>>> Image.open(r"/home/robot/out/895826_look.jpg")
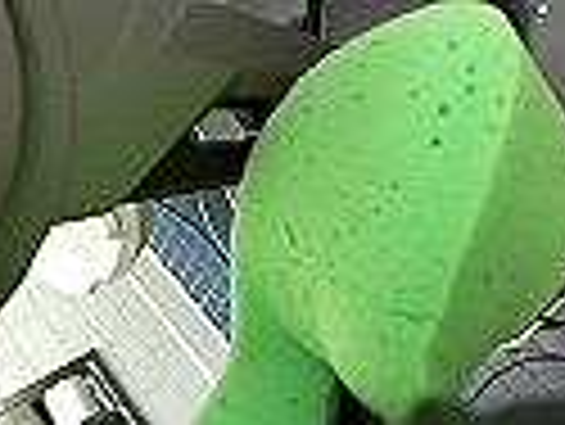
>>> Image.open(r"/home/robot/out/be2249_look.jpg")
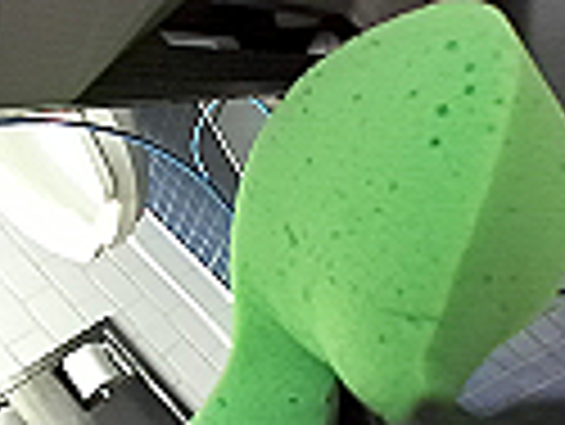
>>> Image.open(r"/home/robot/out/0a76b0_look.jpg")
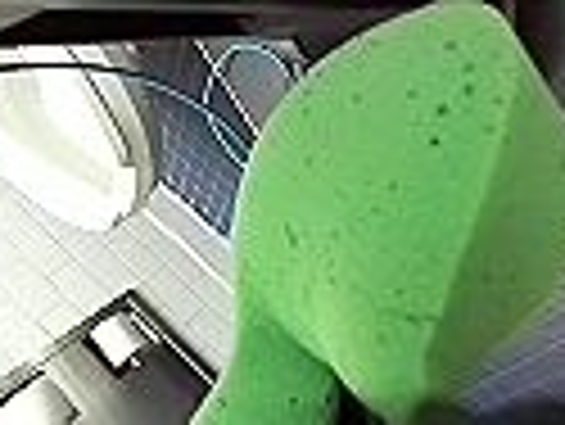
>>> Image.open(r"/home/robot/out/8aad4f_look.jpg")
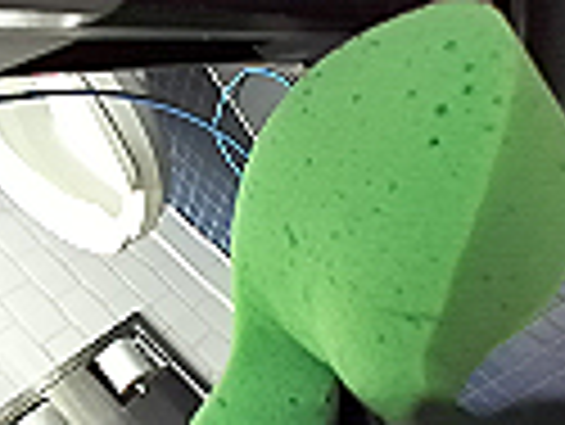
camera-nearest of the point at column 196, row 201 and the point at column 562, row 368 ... The point at column 562, row 368.
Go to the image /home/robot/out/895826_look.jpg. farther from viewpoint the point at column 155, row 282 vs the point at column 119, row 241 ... The point at column 155, row 282.
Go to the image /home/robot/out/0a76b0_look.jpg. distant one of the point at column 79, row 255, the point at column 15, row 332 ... The point at column 79, row 255.
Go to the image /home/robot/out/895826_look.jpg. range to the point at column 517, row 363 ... 26 inches.
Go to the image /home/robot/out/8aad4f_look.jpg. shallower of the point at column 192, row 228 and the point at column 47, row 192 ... The point at column 47, row 192.
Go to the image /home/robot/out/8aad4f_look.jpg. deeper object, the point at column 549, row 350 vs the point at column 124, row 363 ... The point at column 124, row 363.
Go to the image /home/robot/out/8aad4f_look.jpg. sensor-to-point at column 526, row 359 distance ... 29 inches.
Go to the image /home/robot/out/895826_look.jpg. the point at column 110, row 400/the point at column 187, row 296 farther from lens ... The point at column 187, row 296.
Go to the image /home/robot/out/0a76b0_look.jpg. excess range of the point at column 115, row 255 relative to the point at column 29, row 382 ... 8 inches.
